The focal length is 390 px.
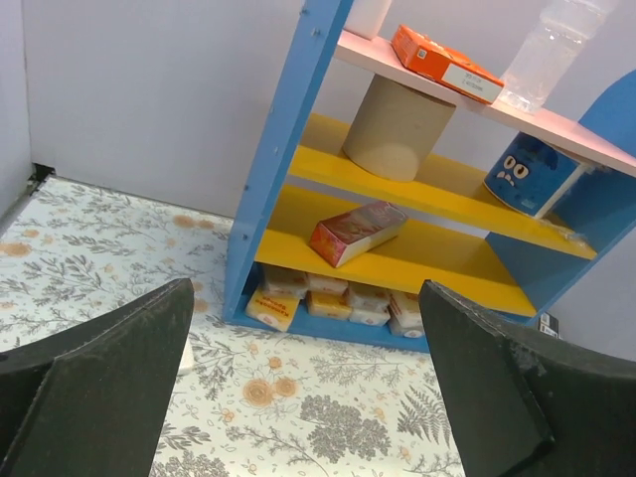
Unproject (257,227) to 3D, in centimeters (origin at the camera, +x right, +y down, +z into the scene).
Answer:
(-6.3, -1.8, 47.2)

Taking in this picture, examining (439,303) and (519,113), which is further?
(519,113)

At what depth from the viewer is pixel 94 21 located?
1.857ft

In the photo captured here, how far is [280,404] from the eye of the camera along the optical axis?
50.7 cm

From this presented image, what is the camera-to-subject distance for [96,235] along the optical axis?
61.7 centimetres

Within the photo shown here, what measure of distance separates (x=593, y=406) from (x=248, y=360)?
0.519 meters

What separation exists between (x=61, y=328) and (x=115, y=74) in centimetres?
39.7

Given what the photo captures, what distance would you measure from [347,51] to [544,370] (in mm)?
350

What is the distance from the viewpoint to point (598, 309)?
34.55 inches

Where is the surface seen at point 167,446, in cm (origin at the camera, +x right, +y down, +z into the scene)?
(-15.5, 22.3, 42.0)

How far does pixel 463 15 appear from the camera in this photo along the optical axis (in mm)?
605

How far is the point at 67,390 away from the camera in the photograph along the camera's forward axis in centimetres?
7.3

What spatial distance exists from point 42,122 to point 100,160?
10.4 cm

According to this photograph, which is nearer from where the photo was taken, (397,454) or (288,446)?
(288,446)

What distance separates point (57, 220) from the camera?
0.609 metres

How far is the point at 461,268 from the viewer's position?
66.5cm

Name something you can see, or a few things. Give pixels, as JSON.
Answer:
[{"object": "remote", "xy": [186, 358]}]

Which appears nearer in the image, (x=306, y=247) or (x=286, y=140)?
(x=286, y=140)
